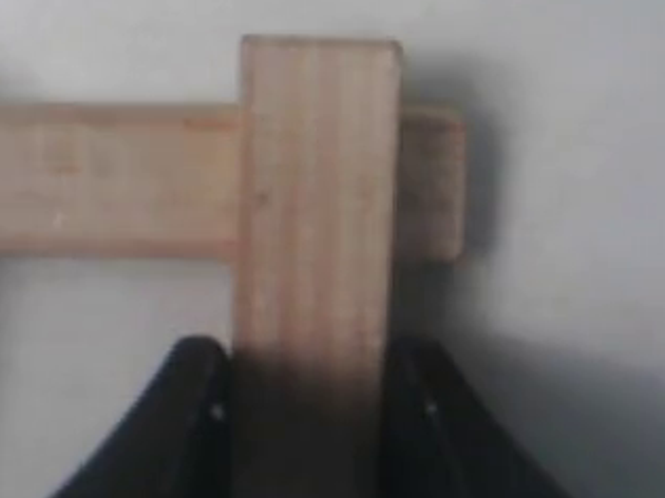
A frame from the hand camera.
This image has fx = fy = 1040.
Prompt: Determine whether the light-brown wooden stick seen at <315, 205> is positioned at a distance of less than 200 mm from the camera. True or false?
Response: True

Prompt: which one closer to camera, the point at <461, 275> or the point at <469, 496>? Reply in plain English.
Response: Between the point at <461, 275> and the point at <469, 496>, the one that comes first in depth is the point at <469, 496>.

Prompt: Where along the depth axis is the point at <106, 216>, counting from the camera? Reply in plain English.
Response: The range from the camera to the point at <106, 216> is 109 mm.

Prompt: Note to self: check how much farther the point at <530, 351> is from the camera than the point at <212, 467>. Reply in plain English.
Response: In this image, the point at <530, 351> is behind the point at <212, 467> by roughly 39 mm.

Prompt: Depth-wise, the point at <471, 429> or the point at <193, 271>: which comes first? Reply in plain English.
Response: Comparing how far the point at <471, 429> and the point at <193, 271> are from the camera, the nearer is the point at <471, 429>.

